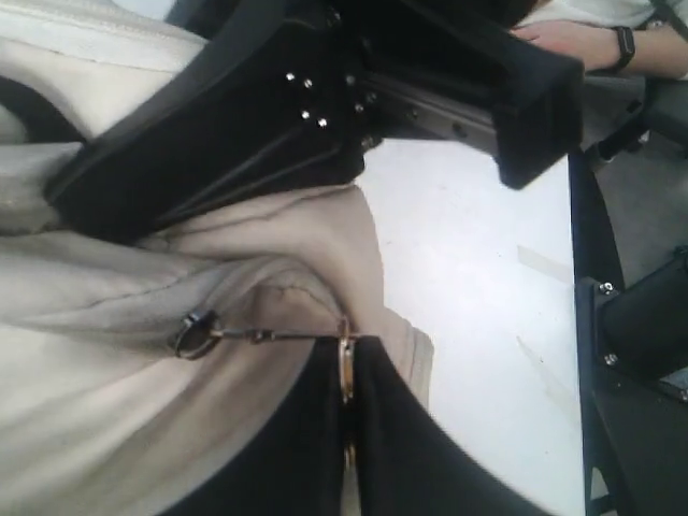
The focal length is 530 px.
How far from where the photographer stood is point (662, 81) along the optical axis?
2.194 ft

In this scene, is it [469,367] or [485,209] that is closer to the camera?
[469,367]

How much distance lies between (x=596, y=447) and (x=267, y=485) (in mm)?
397

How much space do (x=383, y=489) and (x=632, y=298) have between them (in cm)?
41.3

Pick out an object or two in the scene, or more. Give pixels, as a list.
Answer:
- dark ring (195, 333)

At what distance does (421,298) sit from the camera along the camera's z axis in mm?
395

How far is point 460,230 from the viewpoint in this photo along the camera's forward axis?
1.497ft

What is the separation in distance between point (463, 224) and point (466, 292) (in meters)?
0.074

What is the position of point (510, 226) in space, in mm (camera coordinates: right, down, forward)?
(153, -7, 483)

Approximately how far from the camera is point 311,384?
0.094 metres

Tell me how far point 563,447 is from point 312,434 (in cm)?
34.2

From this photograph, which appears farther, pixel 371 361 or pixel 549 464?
pixel 549 464

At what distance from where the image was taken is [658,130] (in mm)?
628

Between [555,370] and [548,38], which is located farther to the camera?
[548,38]

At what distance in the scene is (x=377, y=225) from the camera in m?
0.426

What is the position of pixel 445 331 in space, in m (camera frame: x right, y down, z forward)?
(0.075, 0.070, 0.384)

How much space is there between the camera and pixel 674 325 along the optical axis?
0.378 metres

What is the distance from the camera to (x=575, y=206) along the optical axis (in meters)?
0.548
